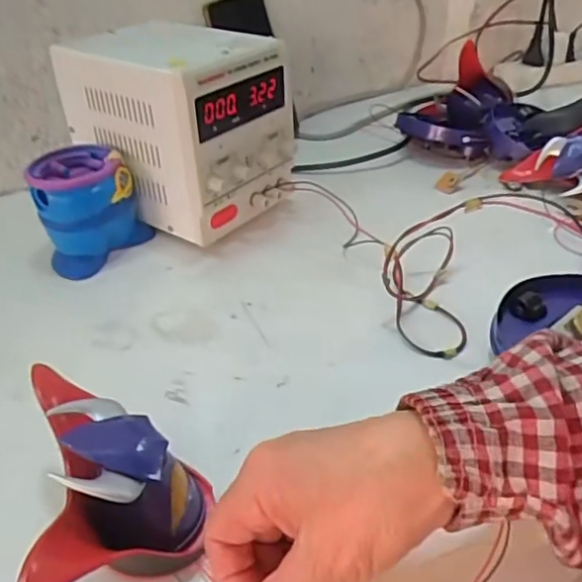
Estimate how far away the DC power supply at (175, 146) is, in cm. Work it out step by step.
Endpoints: (66, 124), (294, 124)
Real span ≈ 21.0 cm
Apparent span = 294 - 66 = 228 px
Focal length ≈ 600 px
Depth = focal length · real span / apparent span = 600 · 21.0 / 228 = 55.3 cm
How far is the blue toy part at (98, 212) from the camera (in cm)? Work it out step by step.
Endpoints: (51, 151), (98, 272)
Real span ≈ 11.1 cm
Apparent span = √((98 - 51)² + (272 - 151)²) = 130 px
Depth = focal length · real span / apparent span = 600 · 11.1 / 130 = 51.2 cm
